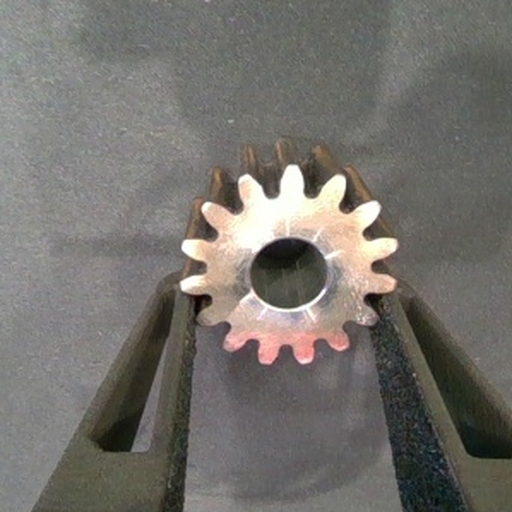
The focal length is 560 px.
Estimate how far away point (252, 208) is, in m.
0.104
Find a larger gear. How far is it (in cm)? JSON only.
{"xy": [290, 221], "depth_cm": 10.5}
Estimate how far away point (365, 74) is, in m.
0.113
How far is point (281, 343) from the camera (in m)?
0.120
